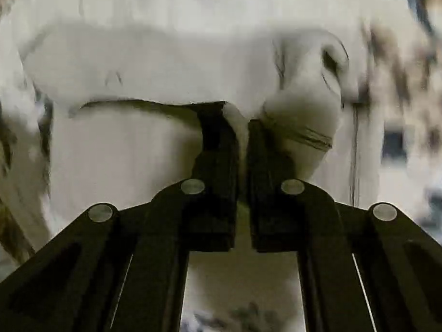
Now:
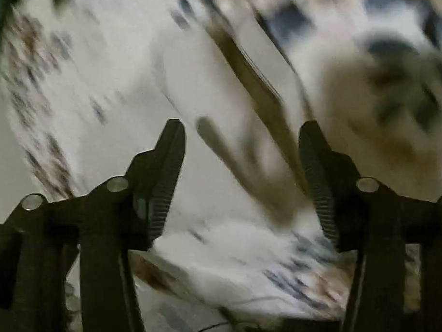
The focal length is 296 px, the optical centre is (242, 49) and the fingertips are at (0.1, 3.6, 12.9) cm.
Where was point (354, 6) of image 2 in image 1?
[440, 166]
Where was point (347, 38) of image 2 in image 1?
[422, 184]
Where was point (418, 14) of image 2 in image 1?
out of view
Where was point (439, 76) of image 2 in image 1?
out of view
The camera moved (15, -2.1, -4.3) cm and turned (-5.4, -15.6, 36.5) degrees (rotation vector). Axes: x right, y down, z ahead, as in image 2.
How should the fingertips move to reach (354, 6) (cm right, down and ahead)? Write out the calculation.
In image 1: (440, 166)
Lens distortion: too large to triangulate
Estimated depth ≈ 17.9 cm
Right of the camera ≈ 7.2 cm
Down from the camera ≈ -2.8 cm
From the fingertips = (right, down, depth) - fingertips = (7.2, -2.8, 17.9) - (0.1, 3.6, 12.9) = (7.1, -6.4, 5.0) cm
Between the fingers? no
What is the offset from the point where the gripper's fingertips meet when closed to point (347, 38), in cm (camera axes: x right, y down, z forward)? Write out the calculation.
In image 1: (422, 184)
Lens distortion: too large to triangulate
Estimated depth ≈ 18.5 cm
Right of the camera ≈ 6.9 cm
Down from the camera ≈ -0.7 cm
From the fingertips = (right, down, depth) - fingertips = (6.9, -0.7, 18.5) - (0.1, 3.6, 12.9) = (6.8, -4.3, 5.6) cm
Between the fingers? no
